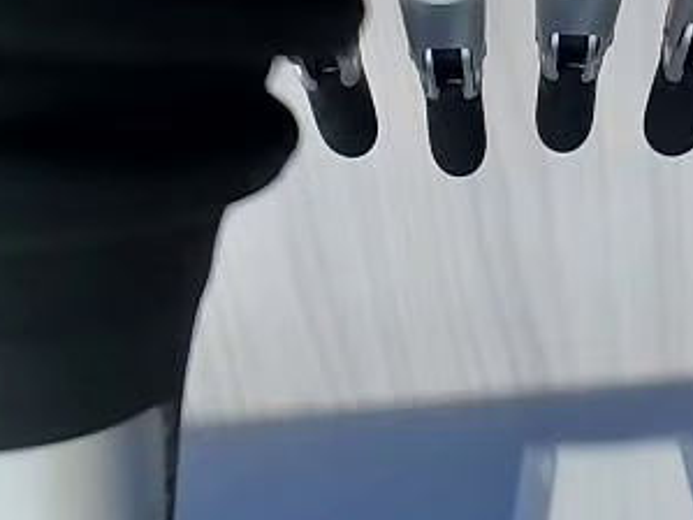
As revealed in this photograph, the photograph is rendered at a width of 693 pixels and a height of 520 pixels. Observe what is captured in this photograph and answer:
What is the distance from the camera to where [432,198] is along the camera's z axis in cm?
39.7

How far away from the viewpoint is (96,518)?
2.74 inches

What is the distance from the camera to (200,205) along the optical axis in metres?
0.06

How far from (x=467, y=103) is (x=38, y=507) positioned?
0.401 feet

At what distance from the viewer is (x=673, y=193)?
1.222 feet

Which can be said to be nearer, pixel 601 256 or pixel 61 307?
pixel 61 307

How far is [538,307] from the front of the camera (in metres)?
0.40

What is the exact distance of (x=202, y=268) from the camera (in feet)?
0.22

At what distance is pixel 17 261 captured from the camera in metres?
0.05

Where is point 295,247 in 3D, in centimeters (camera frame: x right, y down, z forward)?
(-2.9, -0.7, 41.9)

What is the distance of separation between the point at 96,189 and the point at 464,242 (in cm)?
35.7

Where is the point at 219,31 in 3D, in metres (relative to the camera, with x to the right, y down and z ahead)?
(-0.009, -0.016, 0.054)

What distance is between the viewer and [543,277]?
15.59 inches

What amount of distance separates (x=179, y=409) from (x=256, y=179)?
2.7 centimetres

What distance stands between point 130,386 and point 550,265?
13.90 inches

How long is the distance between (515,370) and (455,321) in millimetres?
45

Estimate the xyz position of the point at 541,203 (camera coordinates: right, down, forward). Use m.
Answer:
(0.104, -0.031, 0.386)

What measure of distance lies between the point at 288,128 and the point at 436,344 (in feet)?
1.18

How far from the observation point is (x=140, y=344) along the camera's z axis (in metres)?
0.06
